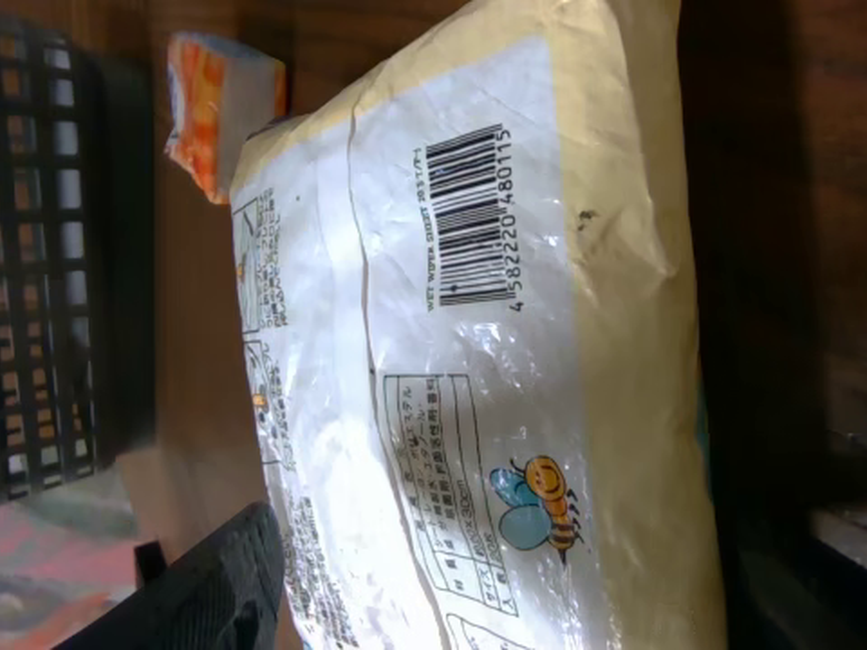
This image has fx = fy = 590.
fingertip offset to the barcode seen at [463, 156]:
0.1 cm left, 5.8 cm up and 1.6 cm forward
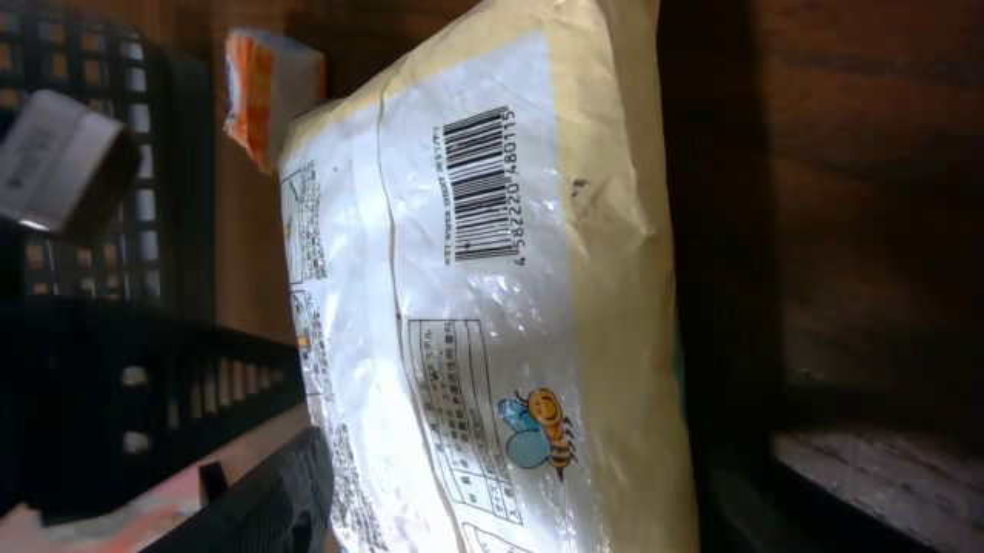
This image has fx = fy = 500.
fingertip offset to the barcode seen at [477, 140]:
0.2 cm left, 5.7 cm up and 1.0 cm forward
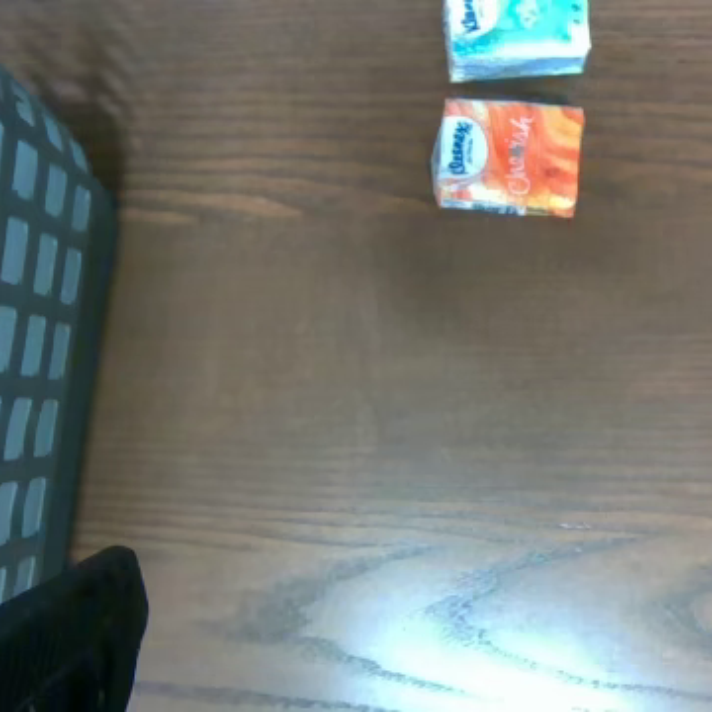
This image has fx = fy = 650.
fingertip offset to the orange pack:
3.2 cm right, 2.7 cm up and 27.3 cm forward
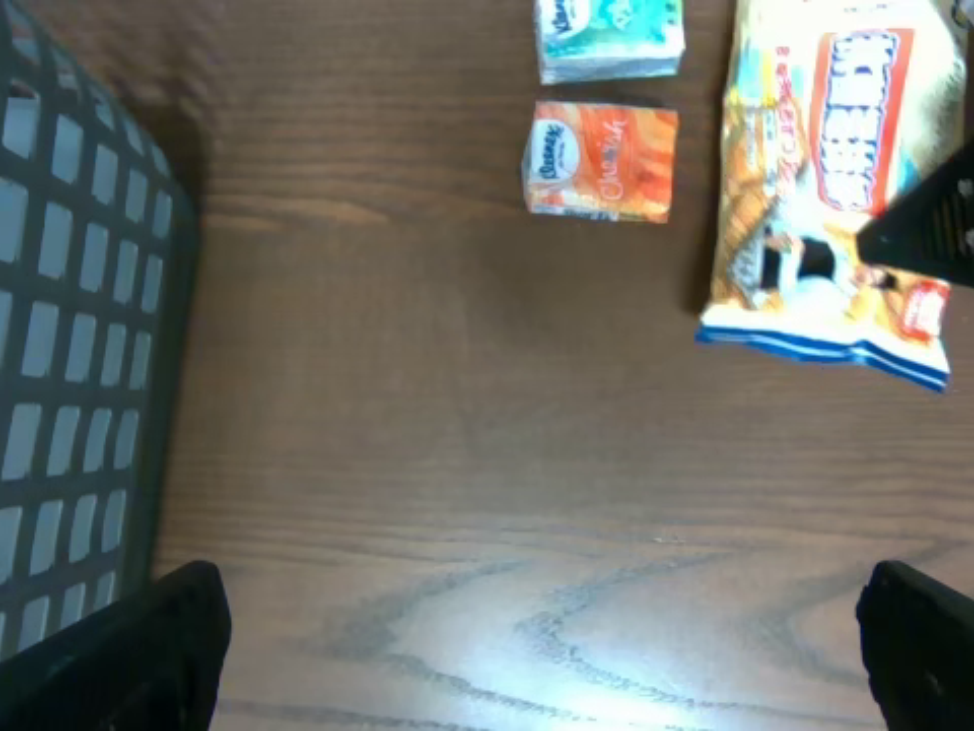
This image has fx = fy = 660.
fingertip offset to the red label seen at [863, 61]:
16.2 cm right, 6.5 cm up and 28.7 cm forward
